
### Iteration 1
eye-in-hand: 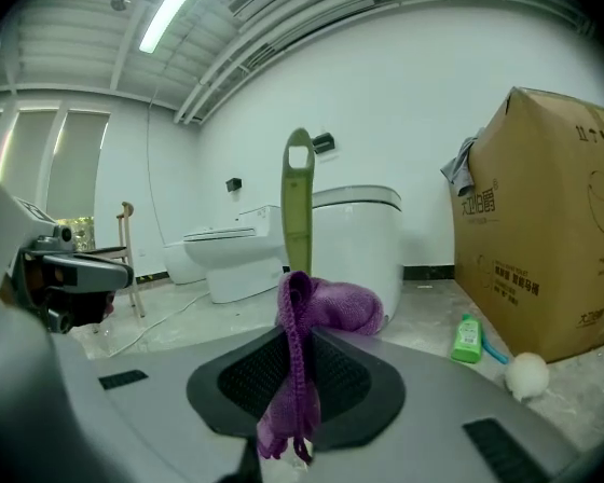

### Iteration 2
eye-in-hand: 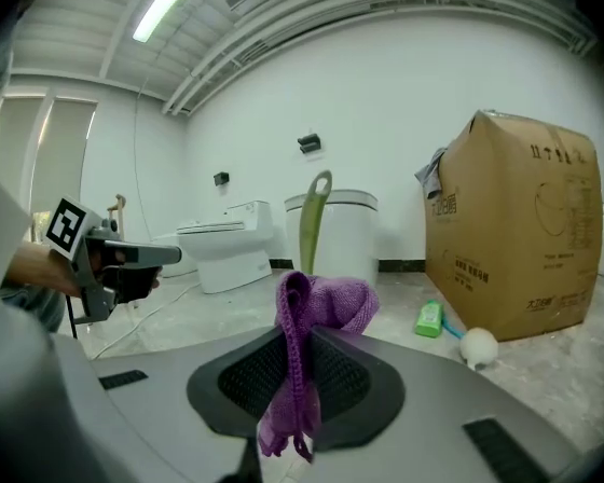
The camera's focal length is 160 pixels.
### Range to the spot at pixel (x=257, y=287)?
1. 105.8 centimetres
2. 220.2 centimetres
1. 105.8 centimetres

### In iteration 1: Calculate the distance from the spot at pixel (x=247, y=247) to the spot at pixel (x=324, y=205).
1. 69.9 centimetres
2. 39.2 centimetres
1. 69.9 centimetres

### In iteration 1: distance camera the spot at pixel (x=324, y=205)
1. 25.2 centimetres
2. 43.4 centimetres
2. 43.4 centimetres

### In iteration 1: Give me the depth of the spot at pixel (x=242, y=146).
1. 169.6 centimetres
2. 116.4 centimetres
1. 169.6 centimetres

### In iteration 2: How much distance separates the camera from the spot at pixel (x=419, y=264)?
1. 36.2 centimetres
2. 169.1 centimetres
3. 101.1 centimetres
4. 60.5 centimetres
3. 101.1 centimetres

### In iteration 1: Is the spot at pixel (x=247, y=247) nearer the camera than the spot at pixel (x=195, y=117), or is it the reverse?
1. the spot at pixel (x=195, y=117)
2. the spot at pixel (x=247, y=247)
2. the spot at pixel (x=247, y=247)

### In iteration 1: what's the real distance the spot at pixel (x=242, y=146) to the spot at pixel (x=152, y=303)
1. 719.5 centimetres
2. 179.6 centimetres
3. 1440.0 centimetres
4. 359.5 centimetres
2. 179.6 centimetres

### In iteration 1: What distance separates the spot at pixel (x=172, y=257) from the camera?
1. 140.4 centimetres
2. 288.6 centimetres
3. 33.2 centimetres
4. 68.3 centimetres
1. 140.4 centimetres

